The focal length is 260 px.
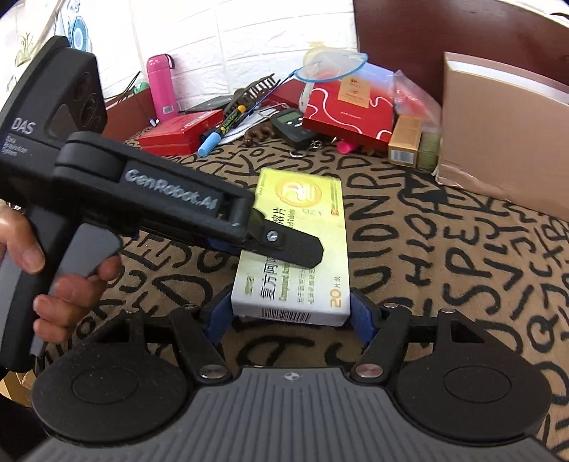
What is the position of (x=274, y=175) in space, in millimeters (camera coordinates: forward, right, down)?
(208, -14, -44)

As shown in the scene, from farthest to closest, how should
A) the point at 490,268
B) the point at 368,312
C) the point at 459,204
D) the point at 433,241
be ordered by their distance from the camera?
the point at 459,204, the point at 433,241, the point at 490,268, the point at 368,312

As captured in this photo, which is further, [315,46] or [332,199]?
[315,46]

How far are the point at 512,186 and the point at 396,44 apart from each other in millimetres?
332

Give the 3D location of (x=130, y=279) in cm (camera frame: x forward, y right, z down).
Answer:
(20.2, -14.3, 4.4)

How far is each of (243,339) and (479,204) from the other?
9.31 inches

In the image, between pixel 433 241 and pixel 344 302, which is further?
pixel 433 241

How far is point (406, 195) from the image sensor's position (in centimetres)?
23.5

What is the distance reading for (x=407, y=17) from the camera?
0.314 metres

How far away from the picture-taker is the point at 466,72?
6.12 inches

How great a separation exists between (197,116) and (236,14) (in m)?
0.287

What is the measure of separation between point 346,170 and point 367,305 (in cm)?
20.6

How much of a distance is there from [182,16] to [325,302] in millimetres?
748

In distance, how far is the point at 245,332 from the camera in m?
0.154

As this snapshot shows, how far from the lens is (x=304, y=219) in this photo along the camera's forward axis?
161 mm

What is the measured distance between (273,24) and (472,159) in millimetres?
481

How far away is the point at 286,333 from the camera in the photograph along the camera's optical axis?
5.92 inches

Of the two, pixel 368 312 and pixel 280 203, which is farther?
pixel 280 203

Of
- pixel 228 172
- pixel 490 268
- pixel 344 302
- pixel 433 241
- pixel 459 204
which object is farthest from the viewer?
pixel 228 172

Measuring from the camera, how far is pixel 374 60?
398 mm

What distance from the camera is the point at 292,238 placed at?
5.20 inches

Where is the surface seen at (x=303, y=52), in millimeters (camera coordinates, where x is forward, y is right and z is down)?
(457, 25, -366)

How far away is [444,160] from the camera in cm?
22.3
